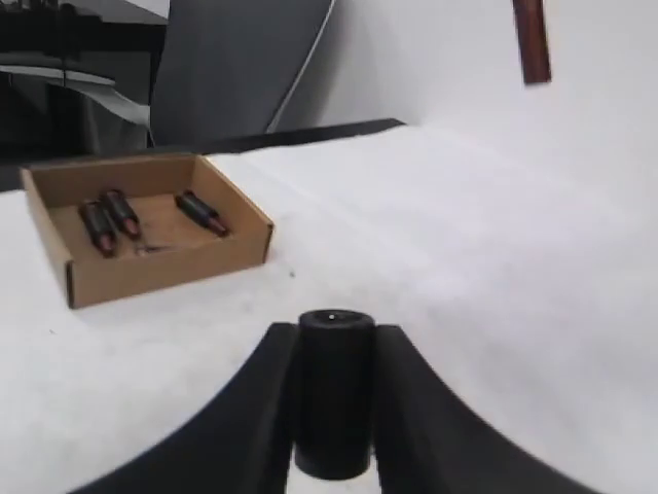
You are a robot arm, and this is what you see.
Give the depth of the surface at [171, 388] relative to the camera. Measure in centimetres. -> That's 28.8cm.
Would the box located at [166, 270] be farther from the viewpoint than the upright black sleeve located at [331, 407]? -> yes
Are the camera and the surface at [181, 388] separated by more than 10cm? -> yes
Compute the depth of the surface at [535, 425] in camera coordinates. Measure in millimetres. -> The depth is 308mm.
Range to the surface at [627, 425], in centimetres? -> Roughly 32.2cm.
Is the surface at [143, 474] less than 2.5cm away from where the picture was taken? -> no
